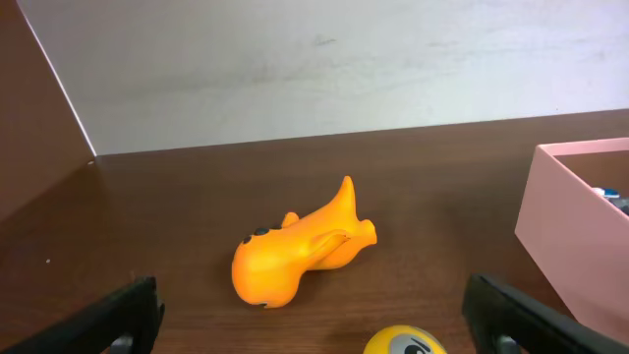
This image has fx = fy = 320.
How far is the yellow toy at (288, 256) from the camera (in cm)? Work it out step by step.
Physical span ~ 12.9 cm
Endpoints: (235, 289), (356, 216)
Span in pixels = sqrt((356 - 235)**2 + (289 - 216)**2) = 141 px
Distance = focal length * physical span / span in pixels = 320 * 12.9 / 141 = 29.3 cm
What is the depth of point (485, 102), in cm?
57.2
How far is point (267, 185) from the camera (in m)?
0.485
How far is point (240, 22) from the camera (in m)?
0.529
